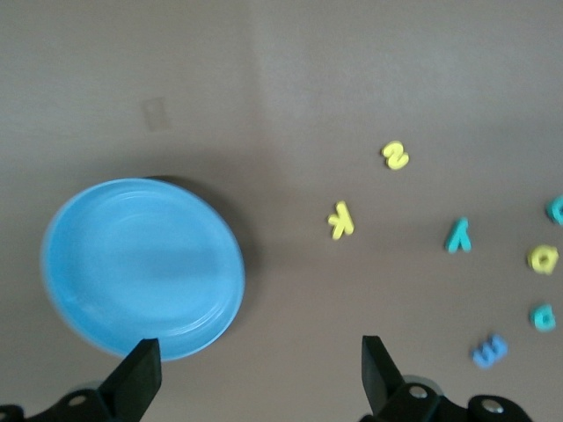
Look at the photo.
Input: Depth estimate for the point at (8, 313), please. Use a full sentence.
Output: The estimated depth of the point at (8, 313) from the camera is 0.377m.
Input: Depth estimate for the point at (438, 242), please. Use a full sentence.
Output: The estimated depth of the point at (438, 242) from the camera is 0.357m.
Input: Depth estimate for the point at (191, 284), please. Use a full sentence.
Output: The estimated depth of the point at (191, 284) from the camera is 0.363m.
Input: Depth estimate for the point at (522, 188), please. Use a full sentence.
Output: The estimated depth of the point at (522, 188) from the camera is 0.342m.
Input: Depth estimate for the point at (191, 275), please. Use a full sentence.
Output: The estimated depth of the point at (191, 275) from the camera is 0.360m.
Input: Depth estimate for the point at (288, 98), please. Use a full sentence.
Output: The estimated depth of the point at (288, 98) from the camera is 0.318m.
